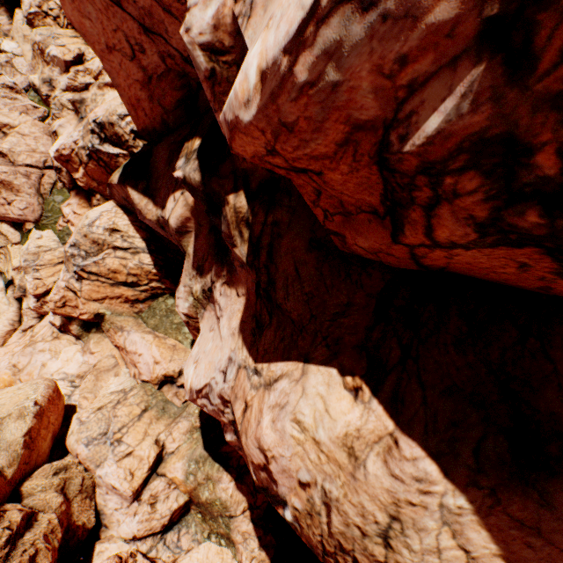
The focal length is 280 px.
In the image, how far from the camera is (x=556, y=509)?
603 cm

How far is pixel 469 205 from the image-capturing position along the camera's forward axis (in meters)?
4.73

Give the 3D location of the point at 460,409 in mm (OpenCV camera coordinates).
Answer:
(4365, 3121, 6863)

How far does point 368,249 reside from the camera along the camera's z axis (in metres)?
8.62

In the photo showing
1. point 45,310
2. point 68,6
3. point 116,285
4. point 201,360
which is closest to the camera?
point 201,360

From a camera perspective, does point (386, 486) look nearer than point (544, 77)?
No

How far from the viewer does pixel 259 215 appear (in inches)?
483

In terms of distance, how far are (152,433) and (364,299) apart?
21762 millimetres

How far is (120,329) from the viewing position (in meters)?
27.4

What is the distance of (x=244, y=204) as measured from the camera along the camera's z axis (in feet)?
41.3

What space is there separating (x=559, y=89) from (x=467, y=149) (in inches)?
42.1

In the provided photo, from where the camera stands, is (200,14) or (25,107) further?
(25,107)

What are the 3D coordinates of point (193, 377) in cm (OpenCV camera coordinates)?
(-514, 560, 1636)

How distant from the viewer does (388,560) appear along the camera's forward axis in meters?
7.48

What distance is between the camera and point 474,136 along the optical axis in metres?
4.12

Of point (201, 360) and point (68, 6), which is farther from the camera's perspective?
point (68, 6)

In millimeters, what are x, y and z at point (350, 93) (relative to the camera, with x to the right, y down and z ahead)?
(1197, -3255, 4879)

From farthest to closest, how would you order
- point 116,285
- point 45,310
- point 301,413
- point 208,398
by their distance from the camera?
point 45,310 > point 116,285 > point 208,398 > point 301,413

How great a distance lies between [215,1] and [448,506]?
15.7 m

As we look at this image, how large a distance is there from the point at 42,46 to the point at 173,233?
34.1 m

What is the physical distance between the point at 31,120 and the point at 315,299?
42.3 meters

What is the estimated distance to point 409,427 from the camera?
7.11 meters

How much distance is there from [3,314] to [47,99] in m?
26.4
